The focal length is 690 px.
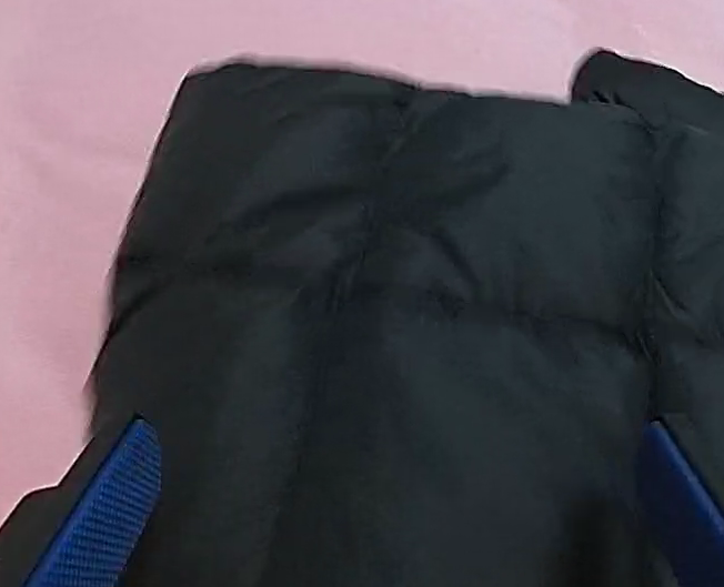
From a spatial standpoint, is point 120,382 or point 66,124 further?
point 66,124

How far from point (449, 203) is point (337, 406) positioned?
0.065m

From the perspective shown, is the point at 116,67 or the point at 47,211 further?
the point at 116,67

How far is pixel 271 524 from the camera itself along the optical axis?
0.136 metres

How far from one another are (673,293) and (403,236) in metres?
0.073

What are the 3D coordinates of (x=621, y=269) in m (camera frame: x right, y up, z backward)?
(0.068, 0.006, -0.170)

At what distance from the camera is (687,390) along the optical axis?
0.151 metres

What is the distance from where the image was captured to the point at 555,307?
0.164m

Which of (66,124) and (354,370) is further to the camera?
(66,124)

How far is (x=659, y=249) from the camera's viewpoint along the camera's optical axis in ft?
0.566

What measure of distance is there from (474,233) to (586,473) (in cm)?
6.9

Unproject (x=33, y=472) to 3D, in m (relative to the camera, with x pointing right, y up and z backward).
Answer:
(-0.105, -0.059, -0.196)

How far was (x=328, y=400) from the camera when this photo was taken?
0.152 meters

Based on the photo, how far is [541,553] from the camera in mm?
130

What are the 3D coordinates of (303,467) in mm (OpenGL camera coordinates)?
(-13, -38, -143)

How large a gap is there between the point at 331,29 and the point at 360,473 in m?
0.287

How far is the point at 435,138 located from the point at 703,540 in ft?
0.459

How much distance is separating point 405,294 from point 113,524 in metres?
0.092

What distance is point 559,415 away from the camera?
14.8cm

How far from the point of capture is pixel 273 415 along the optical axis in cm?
15.0

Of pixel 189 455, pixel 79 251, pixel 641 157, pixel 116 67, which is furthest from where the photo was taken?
pixel 116 67

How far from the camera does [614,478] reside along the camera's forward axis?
5.46 inches

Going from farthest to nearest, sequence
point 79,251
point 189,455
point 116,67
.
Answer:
point 116,67 > point 79,251 > point 189,455
